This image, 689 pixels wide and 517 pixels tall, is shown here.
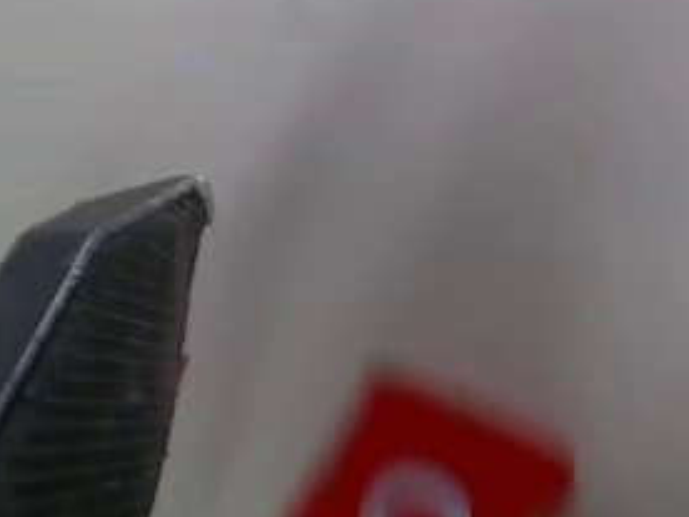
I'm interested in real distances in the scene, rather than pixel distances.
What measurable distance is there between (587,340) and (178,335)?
6.4 centimetres

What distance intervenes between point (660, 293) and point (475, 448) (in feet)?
0.121

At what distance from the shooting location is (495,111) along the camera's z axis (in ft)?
0.522

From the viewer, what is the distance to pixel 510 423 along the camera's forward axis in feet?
0.437

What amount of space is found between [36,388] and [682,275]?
10.0 centimetres

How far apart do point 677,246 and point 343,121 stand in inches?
2.24

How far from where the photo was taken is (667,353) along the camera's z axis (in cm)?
13.4

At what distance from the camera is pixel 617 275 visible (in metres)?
0.141

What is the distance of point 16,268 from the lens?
7.5cm

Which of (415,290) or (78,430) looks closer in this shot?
(78,430)

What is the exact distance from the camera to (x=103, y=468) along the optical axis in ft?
0.251

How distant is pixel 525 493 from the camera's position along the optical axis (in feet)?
0.402

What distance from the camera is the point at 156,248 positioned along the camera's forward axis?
0.091 metres

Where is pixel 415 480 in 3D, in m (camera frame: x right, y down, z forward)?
(0.009, 0.027, 0.122)

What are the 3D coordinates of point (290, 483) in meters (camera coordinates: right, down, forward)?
(-0.007, 0.029, 0.132)

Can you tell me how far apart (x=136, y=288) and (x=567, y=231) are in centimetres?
8.1

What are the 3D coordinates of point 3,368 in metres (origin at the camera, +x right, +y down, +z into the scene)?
(-0.022, 0.007, 0.066)

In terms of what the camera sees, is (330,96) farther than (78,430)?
Yes

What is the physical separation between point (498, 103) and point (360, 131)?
2.3 cm

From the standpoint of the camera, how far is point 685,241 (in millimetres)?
142
